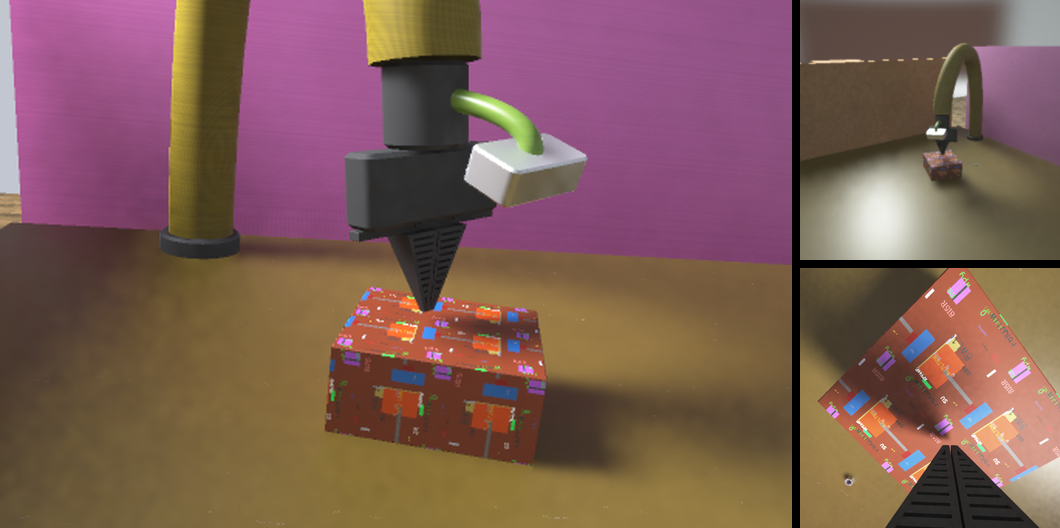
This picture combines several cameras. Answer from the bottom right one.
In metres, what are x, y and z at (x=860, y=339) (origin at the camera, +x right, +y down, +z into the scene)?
(-0.065, -0.055, 0.161)

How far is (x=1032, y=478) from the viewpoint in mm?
184

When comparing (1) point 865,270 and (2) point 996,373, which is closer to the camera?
(2) point 996,373

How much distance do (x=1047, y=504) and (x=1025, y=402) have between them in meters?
0.163

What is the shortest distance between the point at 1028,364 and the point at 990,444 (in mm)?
55

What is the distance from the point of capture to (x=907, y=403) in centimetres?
11.1

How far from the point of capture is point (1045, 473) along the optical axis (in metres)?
0.181

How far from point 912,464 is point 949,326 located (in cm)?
9.6

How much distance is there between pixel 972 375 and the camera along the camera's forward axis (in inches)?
4.02

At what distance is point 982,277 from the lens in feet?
0.453

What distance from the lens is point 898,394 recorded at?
4.34 inches

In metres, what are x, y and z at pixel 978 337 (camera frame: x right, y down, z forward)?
(0.027, -0.034, 0.096)

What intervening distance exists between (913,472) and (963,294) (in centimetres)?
11.9

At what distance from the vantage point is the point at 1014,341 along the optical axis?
9.5cm

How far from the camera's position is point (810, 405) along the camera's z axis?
0.187 meters

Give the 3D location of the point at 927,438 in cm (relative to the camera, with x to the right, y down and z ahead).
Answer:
(-0.2, 2.8, 11.7)

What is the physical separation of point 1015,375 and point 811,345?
0.184 metres

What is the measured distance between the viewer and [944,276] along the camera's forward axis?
8.9 centimetres

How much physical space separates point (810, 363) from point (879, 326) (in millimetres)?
83

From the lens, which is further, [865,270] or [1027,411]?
[865,270]

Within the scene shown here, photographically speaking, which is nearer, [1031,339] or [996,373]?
[996,373]
